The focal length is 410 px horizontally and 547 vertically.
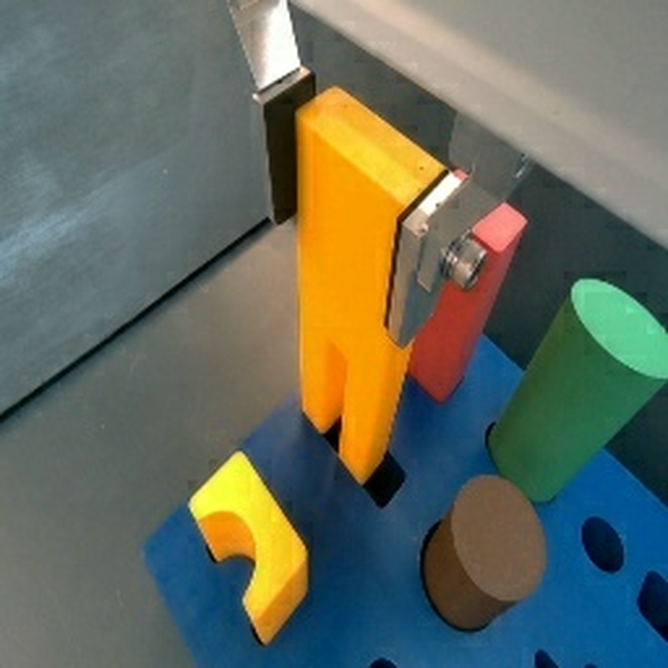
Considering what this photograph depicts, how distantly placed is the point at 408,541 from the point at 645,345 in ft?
0.428

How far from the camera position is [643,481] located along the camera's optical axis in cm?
28.2

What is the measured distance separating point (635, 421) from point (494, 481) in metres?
0.162

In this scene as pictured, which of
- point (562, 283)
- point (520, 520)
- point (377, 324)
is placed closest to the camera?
point (377, 324)

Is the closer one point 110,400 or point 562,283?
point 562,283

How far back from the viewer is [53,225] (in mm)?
309

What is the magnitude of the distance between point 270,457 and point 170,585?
2.78 inches

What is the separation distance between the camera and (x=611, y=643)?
0.202 m

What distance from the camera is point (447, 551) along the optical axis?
18.1 cm

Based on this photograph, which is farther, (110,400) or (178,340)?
(178,340)

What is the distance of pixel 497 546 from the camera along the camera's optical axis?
6.76 inches

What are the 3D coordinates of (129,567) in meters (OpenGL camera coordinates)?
(-0.124, -0.111, -0.255)

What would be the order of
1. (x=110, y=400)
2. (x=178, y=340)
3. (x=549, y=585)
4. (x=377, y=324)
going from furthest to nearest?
(x=178, y=340) > (x=110, y=400) > (x=549, y=585) > (x=377, y=324)

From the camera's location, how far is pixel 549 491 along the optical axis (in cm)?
22.4

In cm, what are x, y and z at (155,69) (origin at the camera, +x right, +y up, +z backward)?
(-14.8, 17.2, -34.9)

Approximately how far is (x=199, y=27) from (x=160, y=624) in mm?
364

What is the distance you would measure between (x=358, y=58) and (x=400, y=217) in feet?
0.904

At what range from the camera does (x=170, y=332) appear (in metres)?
0.339

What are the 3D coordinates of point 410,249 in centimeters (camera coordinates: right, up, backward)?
(2.3, 1.7, -11.1)

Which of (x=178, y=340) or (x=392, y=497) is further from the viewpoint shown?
(x=178, y=340)

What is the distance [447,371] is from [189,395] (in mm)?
192

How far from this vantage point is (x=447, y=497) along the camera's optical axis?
23.3 centimetres

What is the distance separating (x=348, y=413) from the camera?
7.80 inches
